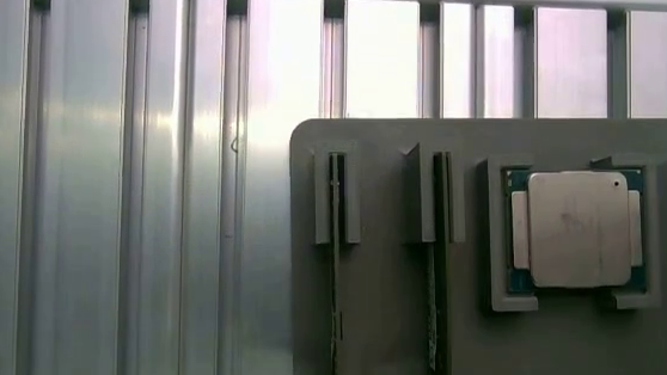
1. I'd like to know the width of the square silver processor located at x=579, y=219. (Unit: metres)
0.038 meters
